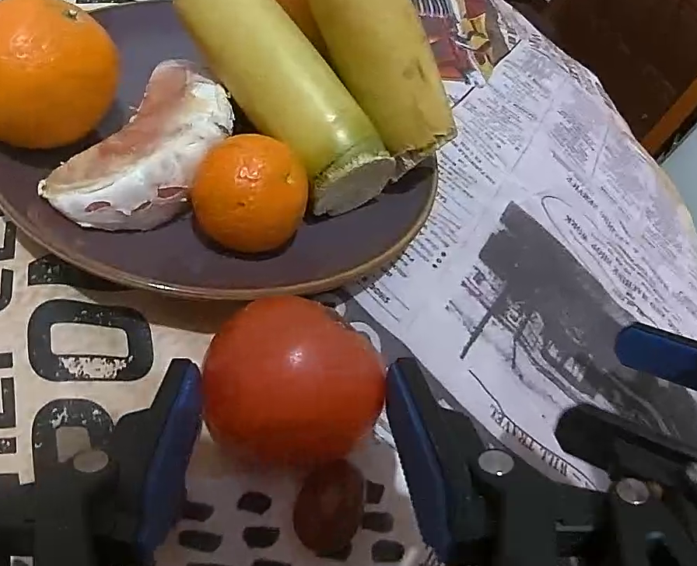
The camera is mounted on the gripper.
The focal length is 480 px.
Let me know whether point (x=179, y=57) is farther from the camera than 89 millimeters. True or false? True.
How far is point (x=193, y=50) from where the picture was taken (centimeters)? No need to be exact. 21 centimeters or so.
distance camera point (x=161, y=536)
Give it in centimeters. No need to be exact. It's about 7 centimeters away.
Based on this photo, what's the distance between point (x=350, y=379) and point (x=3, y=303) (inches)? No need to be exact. Roughly 4 inches in a straight line.
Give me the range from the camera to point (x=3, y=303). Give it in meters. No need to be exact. Its depth is about 0.12 meters.
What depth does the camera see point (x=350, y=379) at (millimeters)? 113 millimeters.
